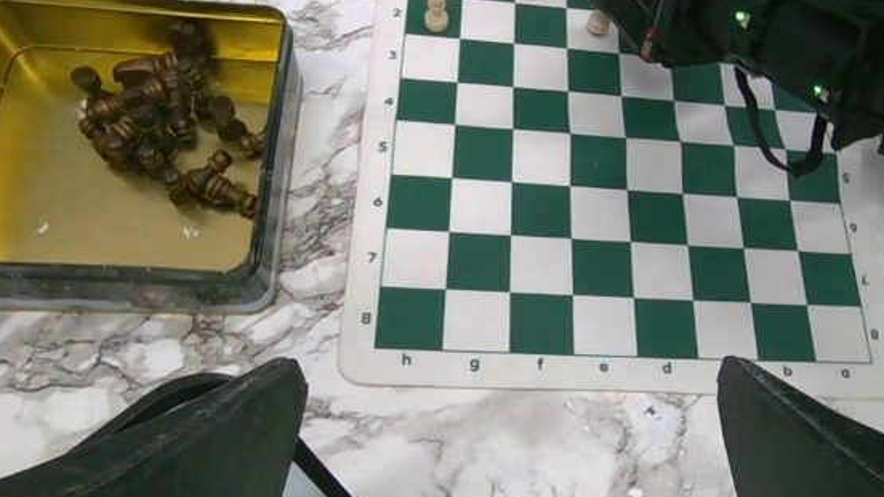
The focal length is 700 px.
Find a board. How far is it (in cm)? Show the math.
Location: (594, 252)
Edge pixels: (359, 159), (849, 172)
Span in the image = sqrt((849 - 359)^2 + (172 - 159)^2) = 490 px
Real span ≈ 32.5 cm
Depth = focal length * real span / span in the image = 700 * 32.5 / 490 = 46.4 cm
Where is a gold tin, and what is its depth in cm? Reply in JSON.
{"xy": [15, 228], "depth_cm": 37.5}
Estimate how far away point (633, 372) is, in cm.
39.8
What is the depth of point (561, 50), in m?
0.48
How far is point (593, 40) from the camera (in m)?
0.49
